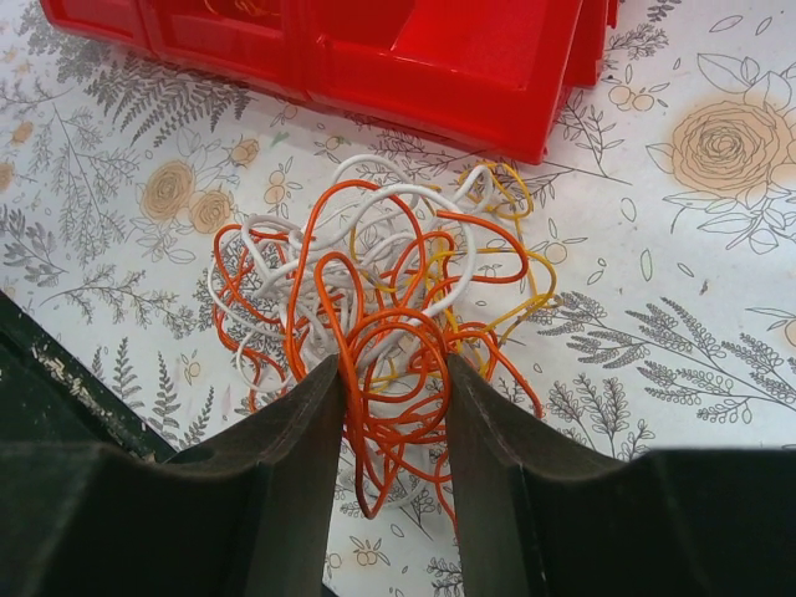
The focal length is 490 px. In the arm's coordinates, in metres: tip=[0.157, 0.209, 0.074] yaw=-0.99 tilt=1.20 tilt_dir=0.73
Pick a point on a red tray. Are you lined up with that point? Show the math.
Red tray: at (495, 49)
Spot straight below the gripper: (431, 383)
Error right in the picture ≈ 0.030 m
Error up in the picture ≈ 0.164 m
Picture right, in the arm's axes = (cos(yaw), sin(yaw)) = (cos(-0.99), sin(-0.99)) = (0.549, -0.836)
Picture up, in the arm's axes = (-sin(yaw), cos(yaw)) = (0.836, 0.549)
Move = error right × picture right + error up × picture up = 0.030 × (0.549, -0.836) + 0.164 × (0.836, 0.549) = (0.154, 0.065) m
Target = tip + move = (0.157, 0.209) + (0.154, 0.065) = (0.311, 0.274) m
Length of the move = √(0.154² + 0.065²) = 0.167 m
Lined up (within 0.02 m)? 0.167 ≥ 0.02, so no
